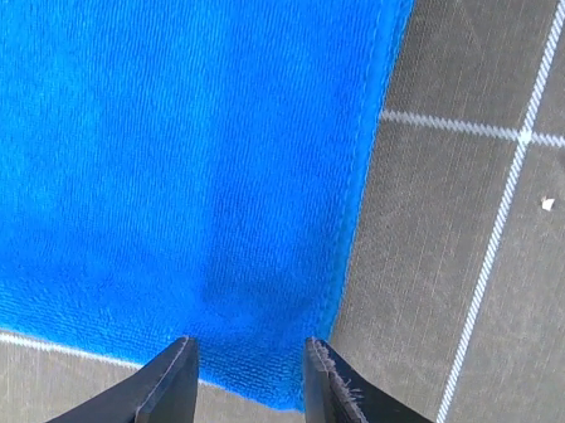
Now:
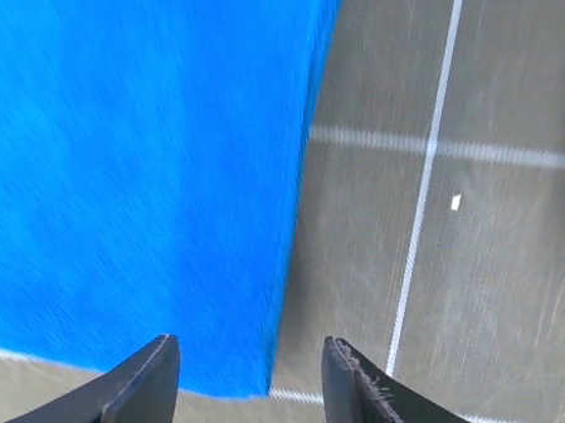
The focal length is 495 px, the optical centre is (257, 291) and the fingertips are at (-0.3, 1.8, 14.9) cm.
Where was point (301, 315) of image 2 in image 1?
[354, 322]
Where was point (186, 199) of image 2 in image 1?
[234, 181]
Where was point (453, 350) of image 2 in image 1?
[527, 373]
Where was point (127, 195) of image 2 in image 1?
[166, 173]
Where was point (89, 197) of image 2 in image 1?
[124, 172]
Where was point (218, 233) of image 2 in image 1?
[268, 222]
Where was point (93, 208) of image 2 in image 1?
[127, 186]
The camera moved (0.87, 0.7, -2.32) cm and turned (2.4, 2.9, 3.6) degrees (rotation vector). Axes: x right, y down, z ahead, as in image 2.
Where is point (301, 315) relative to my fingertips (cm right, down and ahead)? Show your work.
In image 1: (354, 322)
Lens distortion: small
Without the rotation = (354, 322) rotated by (-2.4, -2.9, -3.6) degrees = (331, 337)
Shift in x = 331 − 301 = 30 px
Pixels from centre = 331 − 257 = 74 px
Depth = (focal length × move right − pixels from centre × move ahead) / shift = (495 × 0.87 − 74 × (-2.32)) / 30 = (430.65 − (-171.68)) / 30 = 602.33 / 30 = 20.1 cm
Right of the camera = (x − centre x) × depth / focal length = (301 − 257) × 20.1 / 495 = 1.8 cm
Down from the camera = (y − centre y) × depth / focal length = (315 − 291) × 20.1 / 495 = 1.0 cm
From the fingertips = (right, down, depth) − fingertips = (1.8, 1.0, 20.1) − (-0.3, 1.8, 14.9) = (2.1, -0.8, 5.2) cm
Between the fingers? no
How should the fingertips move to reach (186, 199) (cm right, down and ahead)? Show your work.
In image 1: (234, 181)
Lens distortion: small
Without the rotation = (234, 181) rotated by (-2.4, -2.9, -3.6) degrees = (203, 205)
Shift in x = 203 − 186 = 17 px
Pixels from centre = 203 − 257 = -54 px
Depth = (focal length × move right − pixels from centre × move ahead) / shift = (495 × 0.87 − (-54) × (-2.32)) / 17 = (430.65 − 125.28) / 17 = 305.37 / 17 = 18.0 cm
Right of the camera = (x − centre x) × depth / focal length = (186 − 257) × 18.0 / 495 = -2.6 cm
Down from the camera = (y − centre y) × depth / focal length = (199 − 291) × 18.0 / 495 = -3.3 cm
From the fingertips = (right, down, depth) − fingertips = (-2.6, -3.3, 18.0) − (-0.3, 1.8, 14.9) = (-2.3, -5.1, 3.1) cm
Between the fingers? no
